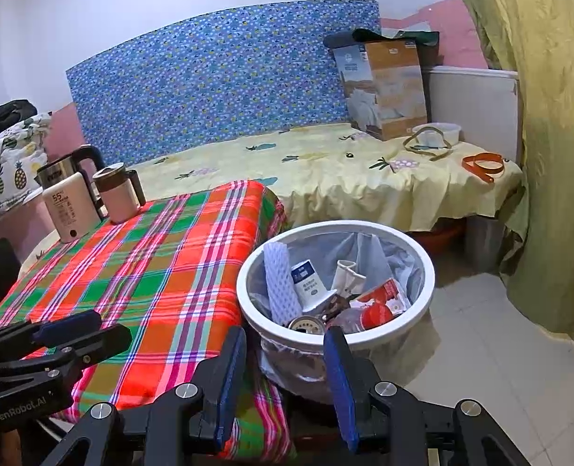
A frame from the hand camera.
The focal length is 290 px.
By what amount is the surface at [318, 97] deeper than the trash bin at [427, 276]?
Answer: About 1.29 m.
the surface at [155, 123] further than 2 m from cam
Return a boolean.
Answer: False
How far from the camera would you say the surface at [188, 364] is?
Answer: About 0.25 m.
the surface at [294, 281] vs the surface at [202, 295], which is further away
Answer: The surface at [294, 281].
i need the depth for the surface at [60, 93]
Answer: About 1.25 m.
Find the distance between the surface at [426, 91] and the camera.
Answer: About 1.28 m.
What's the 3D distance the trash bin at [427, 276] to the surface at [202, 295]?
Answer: About 0.27 m.
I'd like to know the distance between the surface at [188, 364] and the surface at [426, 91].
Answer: About 1.60 m.
